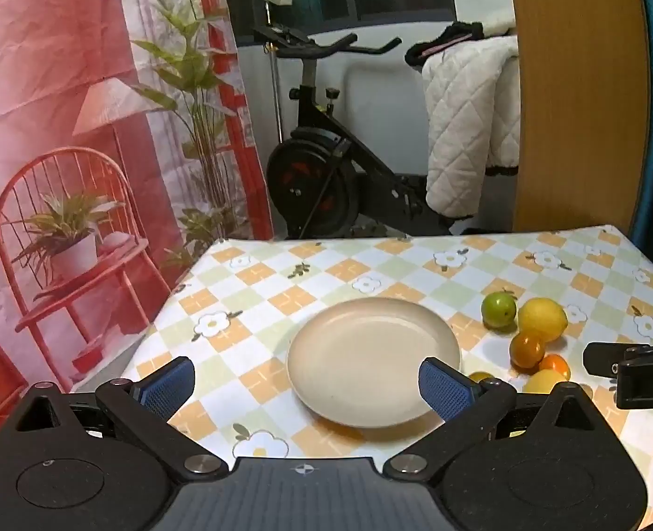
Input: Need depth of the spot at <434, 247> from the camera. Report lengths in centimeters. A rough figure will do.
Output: 62
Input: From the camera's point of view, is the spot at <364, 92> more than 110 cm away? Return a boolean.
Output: True
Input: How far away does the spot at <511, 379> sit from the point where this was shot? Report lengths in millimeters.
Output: 353
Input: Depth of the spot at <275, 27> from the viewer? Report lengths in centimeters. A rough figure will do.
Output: 127
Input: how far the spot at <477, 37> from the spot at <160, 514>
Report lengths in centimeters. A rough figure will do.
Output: 115
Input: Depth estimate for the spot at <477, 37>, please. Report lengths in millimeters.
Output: 800
